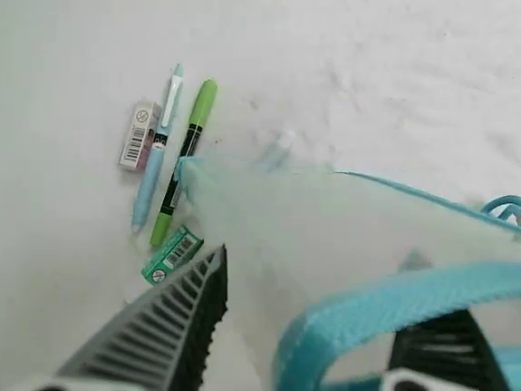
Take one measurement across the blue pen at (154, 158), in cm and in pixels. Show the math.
Physical size: about 14.4 cm
Edges: (135, 232), (180, 65)
Size in the image = sqrt((180 - 135)^2 + (232 - 65)^2) = 173 px
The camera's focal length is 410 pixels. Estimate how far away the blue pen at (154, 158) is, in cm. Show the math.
Depth = focal length * physical size / size in the image = 410 * 14.4 / 173 = 34.1 cm
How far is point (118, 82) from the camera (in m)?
0.360
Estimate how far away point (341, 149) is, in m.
0.309
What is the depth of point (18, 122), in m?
0.370
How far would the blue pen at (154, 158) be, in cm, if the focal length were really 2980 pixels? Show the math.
Depth = focal length * physical size / size in the image = 2980 * 14.4 / 173 = 248.0 cm
